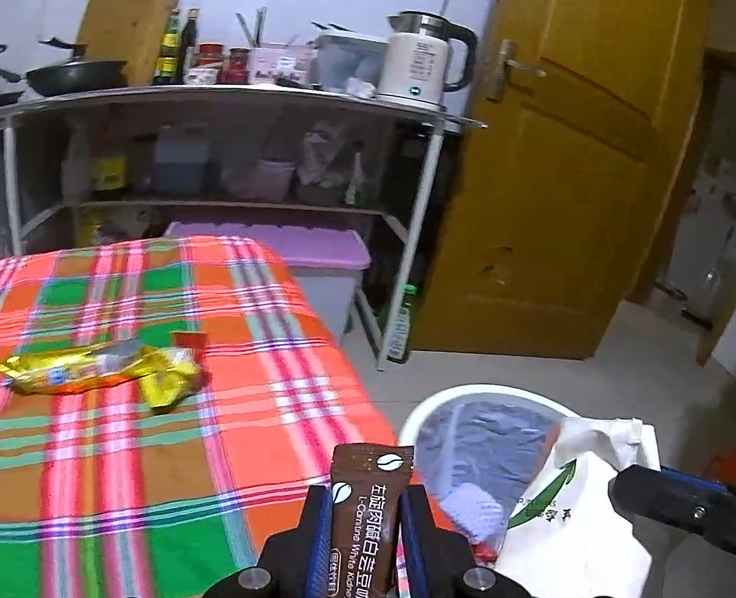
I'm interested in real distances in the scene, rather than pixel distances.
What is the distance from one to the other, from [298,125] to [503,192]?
644mm

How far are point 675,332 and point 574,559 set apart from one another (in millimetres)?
2879

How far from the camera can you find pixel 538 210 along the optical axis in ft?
3.89

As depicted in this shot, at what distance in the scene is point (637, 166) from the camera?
45.75 inches

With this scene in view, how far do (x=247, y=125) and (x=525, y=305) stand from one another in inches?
41.66

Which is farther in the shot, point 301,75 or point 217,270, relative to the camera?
point 301,75

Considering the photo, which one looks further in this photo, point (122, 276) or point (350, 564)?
point (122, 276)

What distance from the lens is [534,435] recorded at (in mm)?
421

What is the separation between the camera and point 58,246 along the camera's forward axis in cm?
104.0

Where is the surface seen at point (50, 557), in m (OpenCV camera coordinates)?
(-0.162, 0.117, 0.135)

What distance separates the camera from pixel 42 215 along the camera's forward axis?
0.90 meters

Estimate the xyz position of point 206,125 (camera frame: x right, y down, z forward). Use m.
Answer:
(-0.445, -0.511, 1.063)

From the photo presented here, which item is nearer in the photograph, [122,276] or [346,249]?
[122,276]

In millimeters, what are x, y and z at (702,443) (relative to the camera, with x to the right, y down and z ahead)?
(1338, 486, 1210)

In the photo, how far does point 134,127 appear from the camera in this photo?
1.02 meters

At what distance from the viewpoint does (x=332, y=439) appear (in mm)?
252

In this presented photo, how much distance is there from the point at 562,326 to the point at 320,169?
988mm

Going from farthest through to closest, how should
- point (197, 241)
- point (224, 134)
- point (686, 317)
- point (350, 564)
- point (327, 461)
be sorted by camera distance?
1. point (686, 317)
2. point (224, 134)
3. point (197, 241)
4. point (327, 461)
5. point (350, 564)

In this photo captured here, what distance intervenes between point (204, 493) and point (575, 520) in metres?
0.18

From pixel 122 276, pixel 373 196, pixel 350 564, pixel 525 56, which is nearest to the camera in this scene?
pixel 350 564

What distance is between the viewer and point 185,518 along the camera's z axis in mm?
180

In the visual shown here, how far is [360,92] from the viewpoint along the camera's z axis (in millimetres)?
948

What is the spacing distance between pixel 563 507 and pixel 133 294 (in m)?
0.39
